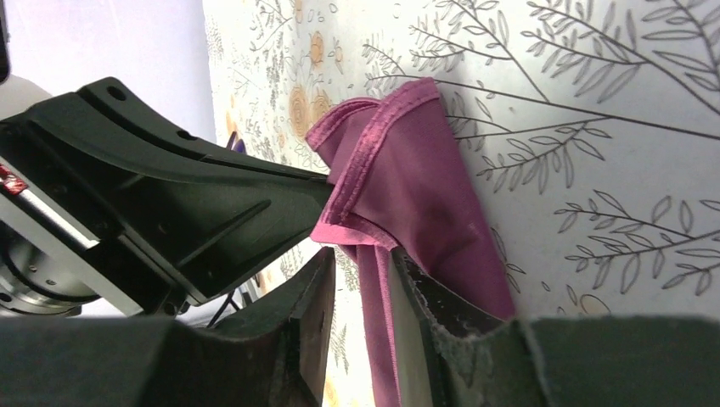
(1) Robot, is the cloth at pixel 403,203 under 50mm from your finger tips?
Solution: yes
